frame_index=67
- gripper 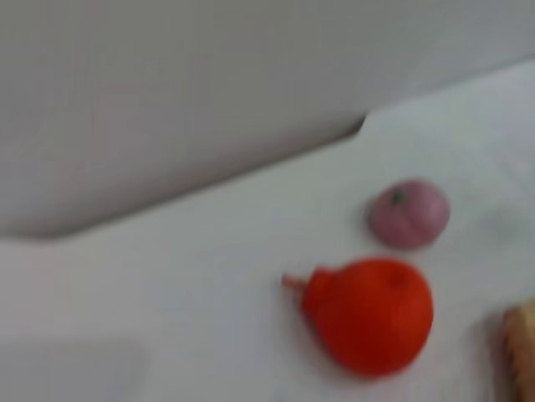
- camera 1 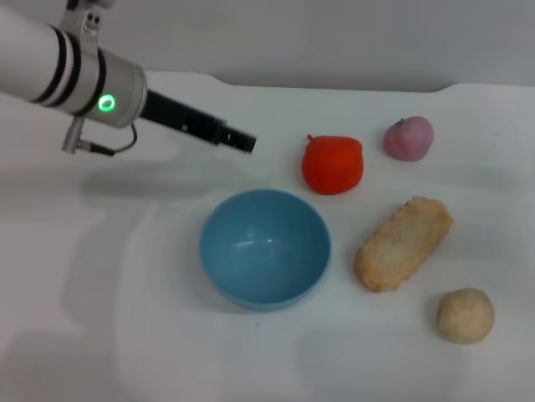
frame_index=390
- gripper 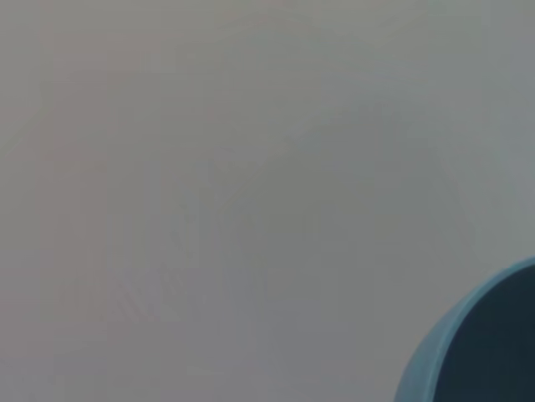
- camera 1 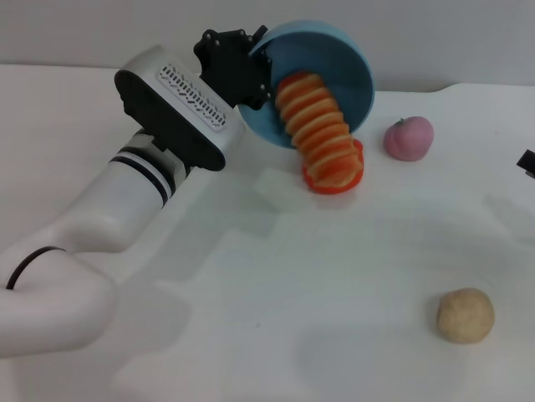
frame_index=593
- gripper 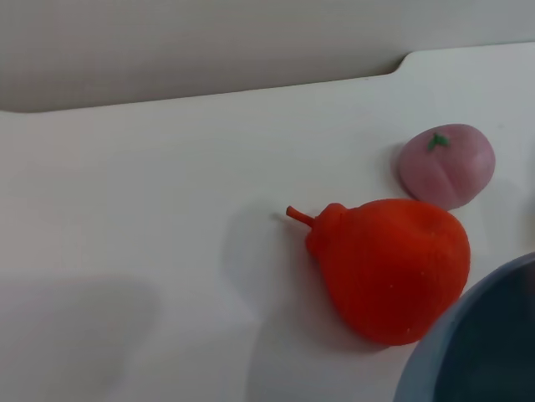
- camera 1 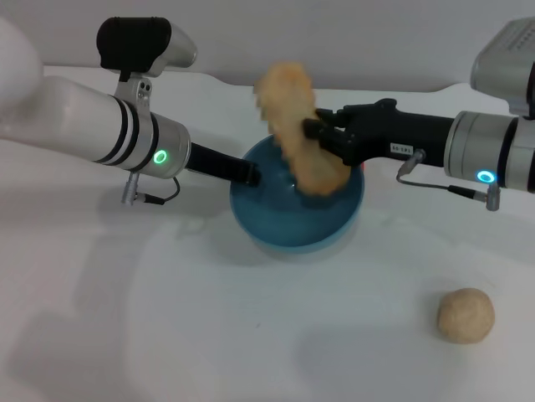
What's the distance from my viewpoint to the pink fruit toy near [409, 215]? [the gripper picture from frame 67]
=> I'd estimate 42 cm.
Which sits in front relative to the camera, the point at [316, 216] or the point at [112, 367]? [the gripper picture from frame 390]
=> The point at [112, 367] is in front.
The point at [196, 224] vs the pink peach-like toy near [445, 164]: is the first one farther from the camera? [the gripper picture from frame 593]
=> No.
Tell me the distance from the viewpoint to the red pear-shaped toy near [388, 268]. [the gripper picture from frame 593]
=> I'd say 26 cm.
